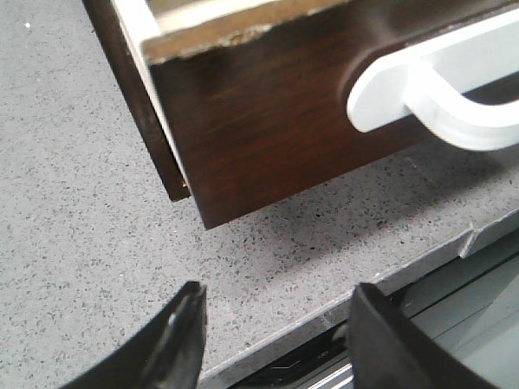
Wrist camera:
Left or right of the claw is the white curved handle near column 450, row 87?

Horizontally, the white curved handle near column 450, row 87 is offset from the gripper to the right.

If we only count the gripper's forward direction, how far is the white curved handle near column 450, row 87 from the fingertips?

The forward distance from the fingertips along the approach axis to the white curved handle near column 450, row 87 is 1.5 inches.

In the wrist camera's image, what's the vertical gap between the white curved handle near column 450, row 87 and the gripper's pointing direction?

Seen from the wrist camera, the white curved handle near column 450, row 87 sits off the gripper axis vertically, at 2.2 inches up.

